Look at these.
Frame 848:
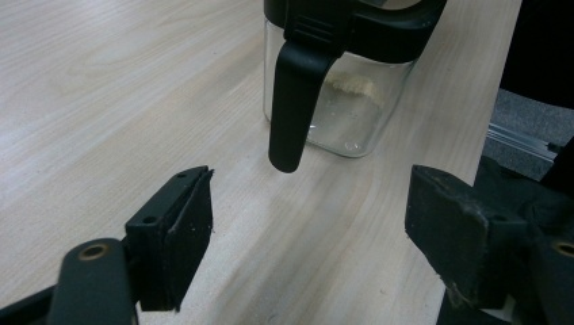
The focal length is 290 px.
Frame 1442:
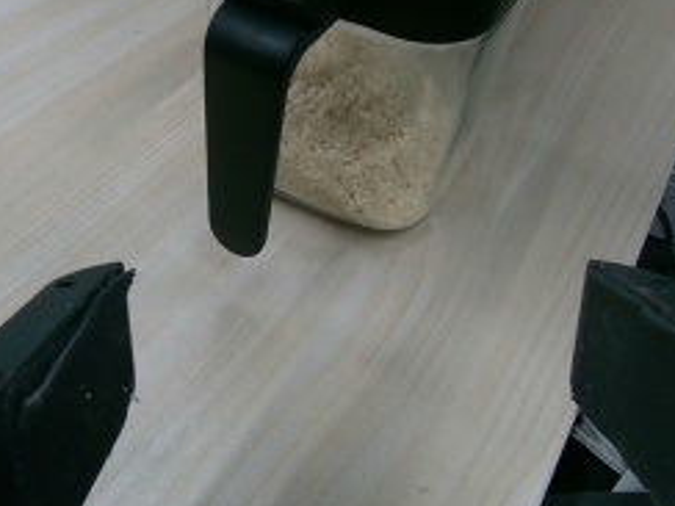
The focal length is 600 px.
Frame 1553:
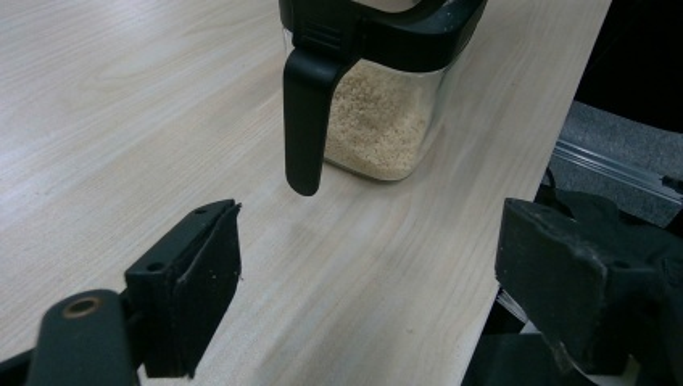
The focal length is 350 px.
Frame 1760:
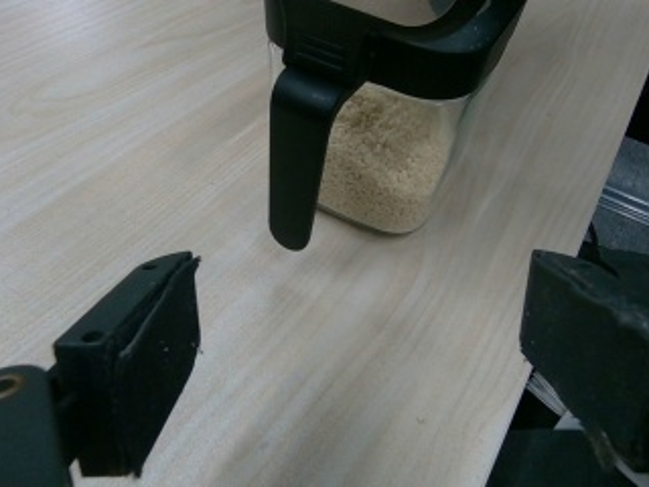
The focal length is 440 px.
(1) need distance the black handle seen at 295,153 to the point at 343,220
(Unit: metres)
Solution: About 0.065 metres
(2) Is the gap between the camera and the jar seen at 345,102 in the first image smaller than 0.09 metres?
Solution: No
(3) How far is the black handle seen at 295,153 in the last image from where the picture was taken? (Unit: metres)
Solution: About 0.125 metres
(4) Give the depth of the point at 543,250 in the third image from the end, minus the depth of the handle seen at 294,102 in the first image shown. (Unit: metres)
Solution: 0.069 metres
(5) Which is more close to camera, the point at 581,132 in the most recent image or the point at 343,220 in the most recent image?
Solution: The point at 343,220 in the most recent image
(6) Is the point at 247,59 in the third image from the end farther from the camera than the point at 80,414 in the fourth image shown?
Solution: Yes
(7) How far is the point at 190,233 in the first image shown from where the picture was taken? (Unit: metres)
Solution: About 0.079 metres
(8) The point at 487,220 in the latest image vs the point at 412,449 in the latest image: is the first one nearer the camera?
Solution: No
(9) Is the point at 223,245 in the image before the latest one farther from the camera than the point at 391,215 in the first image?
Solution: No
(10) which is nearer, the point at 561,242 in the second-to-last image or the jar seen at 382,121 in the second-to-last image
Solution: The point at 561,242 in the second-to-last image
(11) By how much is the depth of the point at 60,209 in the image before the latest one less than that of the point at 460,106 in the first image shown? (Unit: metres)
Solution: 0.049 metres
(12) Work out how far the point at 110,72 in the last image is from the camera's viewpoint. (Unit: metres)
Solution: About 0.243 metres
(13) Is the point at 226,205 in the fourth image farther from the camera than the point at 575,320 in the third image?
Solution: Yes
